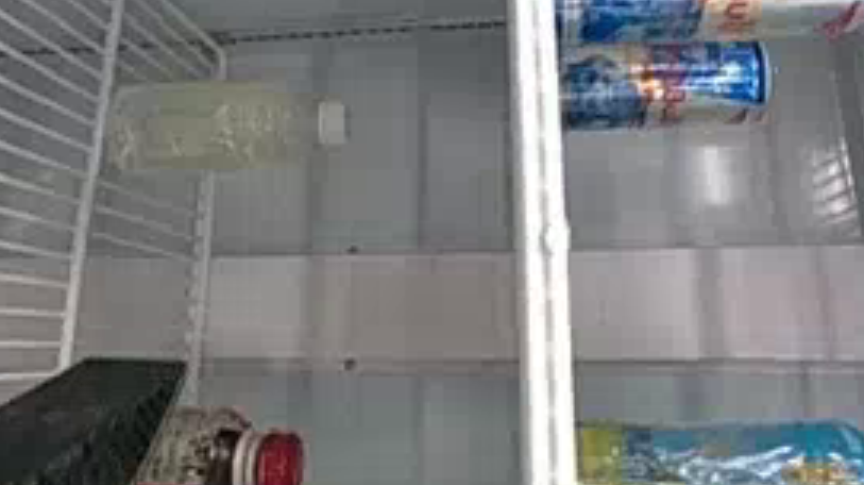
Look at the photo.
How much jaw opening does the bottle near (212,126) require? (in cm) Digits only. 5.4
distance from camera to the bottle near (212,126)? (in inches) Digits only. 17.3
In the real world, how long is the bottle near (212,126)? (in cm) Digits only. 15.2
